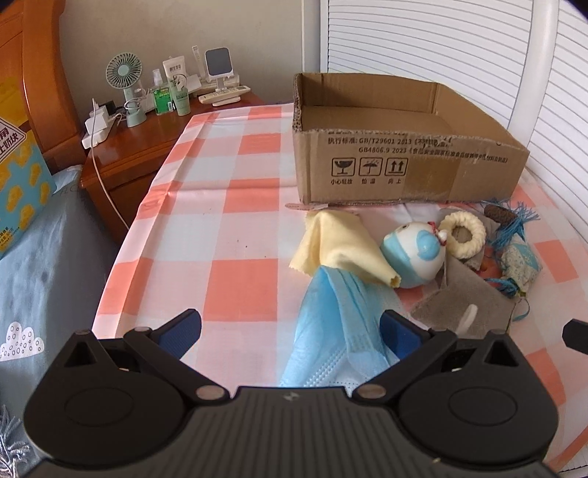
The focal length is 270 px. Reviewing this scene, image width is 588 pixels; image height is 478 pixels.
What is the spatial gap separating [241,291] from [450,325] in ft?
0.505

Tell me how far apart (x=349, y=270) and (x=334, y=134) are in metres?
0.107

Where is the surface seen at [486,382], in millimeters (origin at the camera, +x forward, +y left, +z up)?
(53, -53, -36)

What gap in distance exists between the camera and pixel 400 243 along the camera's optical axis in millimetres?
176

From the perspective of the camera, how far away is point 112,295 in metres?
0.203

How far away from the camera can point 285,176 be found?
29.9cm

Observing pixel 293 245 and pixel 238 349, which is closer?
pixel 238 349

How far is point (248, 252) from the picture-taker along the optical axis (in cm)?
23.0

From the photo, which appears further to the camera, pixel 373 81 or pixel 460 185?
pixel 373 81

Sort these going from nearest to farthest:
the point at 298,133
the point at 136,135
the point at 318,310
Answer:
the point at 318,310, the point at 298,133, the point at 136,135

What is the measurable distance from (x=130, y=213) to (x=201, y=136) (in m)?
0.323

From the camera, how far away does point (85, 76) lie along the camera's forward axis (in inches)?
22.00

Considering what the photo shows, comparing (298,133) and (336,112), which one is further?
(336,112)

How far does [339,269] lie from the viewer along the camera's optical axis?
0.175 m

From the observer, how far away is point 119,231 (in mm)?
572

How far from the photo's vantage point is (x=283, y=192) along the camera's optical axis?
0.917 feet

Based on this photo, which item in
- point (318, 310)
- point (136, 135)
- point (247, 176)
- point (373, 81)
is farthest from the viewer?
point (136, 135)

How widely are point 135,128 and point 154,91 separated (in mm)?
111

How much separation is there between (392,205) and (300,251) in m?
0.116

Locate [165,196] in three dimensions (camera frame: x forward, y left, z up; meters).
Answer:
(0.278, 0.138, 0.056)

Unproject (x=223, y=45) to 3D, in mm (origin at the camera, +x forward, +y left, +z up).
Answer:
(723, 224, 684)

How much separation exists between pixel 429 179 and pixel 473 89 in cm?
41.8

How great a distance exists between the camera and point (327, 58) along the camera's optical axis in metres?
0.830
